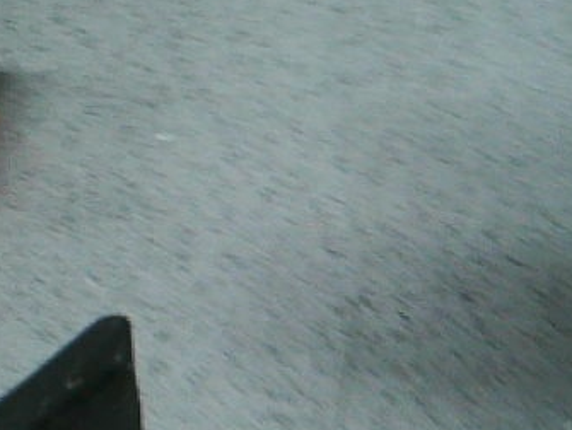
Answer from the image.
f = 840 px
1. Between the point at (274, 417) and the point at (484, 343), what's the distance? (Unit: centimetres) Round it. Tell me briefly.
Around 9 cm.
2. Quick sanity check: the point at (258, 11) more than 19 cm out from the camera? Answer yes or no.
Yes
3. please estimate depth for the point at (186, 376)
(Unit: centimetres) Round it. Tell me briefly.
34 cm from the camera.
